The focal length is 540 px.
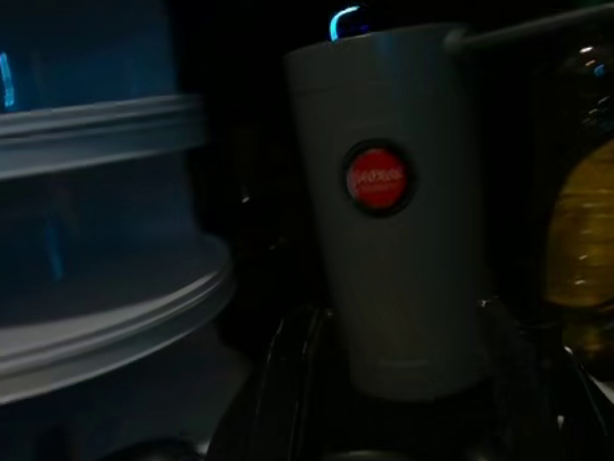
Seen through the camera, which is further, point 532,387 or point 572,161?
point 572,161

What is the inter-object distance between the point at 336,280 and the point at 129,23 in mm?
227

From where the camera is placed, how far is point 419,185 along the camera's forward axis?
12.79 inches

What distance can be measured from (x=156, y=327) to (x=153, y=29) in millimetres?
219

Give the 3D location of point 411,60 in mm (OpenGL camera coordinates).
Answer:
(61, 98, -308)

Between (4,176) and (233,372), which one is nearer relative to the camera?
(4,176)

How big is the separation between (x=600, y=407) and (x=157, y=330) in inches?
9.98

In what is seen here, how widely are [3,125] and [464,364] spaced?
0.297 metres

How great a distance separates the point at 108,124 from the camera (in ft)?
0.883

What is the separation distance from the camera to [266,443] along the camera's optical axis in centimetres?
7.1

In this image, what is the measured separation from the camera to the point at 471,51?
0.306m

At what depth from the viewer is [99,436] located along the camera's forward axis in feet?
1.121

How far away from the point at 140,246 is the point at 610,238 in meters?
0.360

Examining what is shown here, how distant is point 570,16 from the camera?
25.7cm

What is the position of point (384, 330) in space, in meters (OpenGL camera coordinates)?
(0.053, -0.066, -0.357)

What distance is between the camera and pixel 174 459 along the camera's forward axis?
31.8cm

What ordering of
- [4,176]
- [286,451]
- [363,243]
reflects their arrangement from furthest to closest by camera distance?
[363,243], [4,176], [286,451]

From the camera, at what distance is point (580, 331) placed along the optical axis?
1.317ft

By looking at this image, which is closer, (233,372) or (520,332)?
(520,332)

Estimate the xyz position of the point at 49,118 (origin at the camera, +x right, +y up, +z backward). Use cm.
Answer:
(-11.4, 5.0, -25.5)

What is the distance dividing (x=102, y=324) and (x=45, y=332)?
0.028 meters

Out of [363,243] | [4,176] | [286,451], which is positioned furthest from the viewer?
[363,243]

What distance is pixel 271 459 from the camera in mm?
68
